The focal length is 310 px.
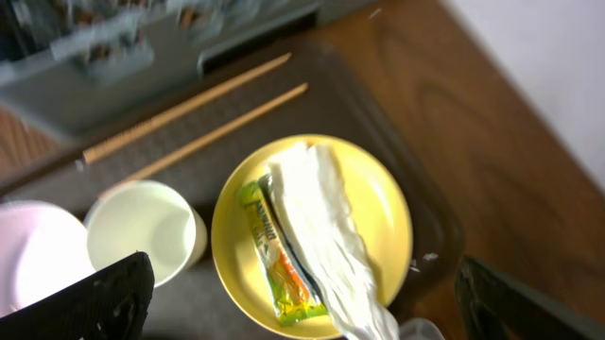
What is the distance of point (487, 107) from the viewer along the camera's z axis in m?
0.357

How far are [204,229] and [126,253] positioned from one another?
0.066 meters

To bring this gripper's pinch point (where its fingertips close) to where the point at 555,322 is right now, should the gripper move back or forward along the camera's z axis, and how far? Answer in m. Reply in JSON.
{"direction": "back", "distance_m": 0.034}

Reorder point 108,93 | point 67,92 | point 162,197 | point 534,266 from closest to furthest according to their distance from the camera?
1. point 162,197
2. point 67,92
3. point 108,93
4. point 534,266

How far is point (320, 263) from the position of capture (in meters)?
0.278

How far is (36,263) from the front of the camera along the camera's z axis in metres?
0.277

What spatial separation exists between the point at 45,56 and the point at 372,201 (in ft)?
0.996

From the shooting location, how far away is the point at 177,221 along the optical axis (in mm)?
293

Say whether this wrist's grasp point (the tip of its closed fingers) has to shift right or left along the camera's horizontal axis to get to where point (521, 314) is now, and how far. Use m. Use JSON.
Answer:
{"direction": "right", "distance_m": 0.051}

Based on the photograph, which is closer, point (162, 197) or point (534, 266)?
point (162, 197)

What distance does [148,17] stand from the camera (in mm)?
248

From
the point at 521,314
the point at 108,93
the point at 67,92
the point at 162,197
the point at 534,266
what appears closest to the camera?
the point at 521,314

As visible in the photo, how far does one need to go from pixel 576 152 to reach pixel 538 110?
0.061m

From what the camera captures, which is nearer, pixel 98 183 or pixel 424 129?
pixel 98 183

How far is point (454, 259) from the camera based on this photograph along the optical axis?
0.306 metres

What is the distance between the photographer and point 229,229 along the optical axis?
0.968 ft

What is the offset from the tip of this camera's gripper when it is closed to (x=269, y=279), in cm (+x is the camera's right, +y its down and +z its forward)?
(-2.7, 6.4, 18.1)

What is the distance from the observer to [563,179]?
338mm

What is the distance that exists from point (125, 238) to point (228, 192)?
9.4 cm

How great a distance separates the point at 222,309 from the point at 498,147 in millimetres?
339

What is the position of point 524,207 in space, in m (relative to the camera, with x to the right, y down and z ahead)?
(0.242, 0.042, 0.327)

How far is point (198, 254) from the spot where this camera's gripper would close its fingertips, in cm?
19.5

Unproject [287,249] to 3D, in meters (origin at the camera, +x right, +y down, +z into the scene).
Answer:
(-0.011, 0.074, 0.281)

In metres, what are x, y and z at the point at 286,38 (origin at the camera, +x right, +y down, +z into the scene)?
(-0.015, -0.152, 0.356)

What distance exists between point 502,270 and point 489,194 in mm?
79

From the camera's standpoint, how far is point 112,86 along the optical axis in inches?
11.22

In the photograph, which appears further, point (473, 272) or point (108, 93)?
point (108, 93)
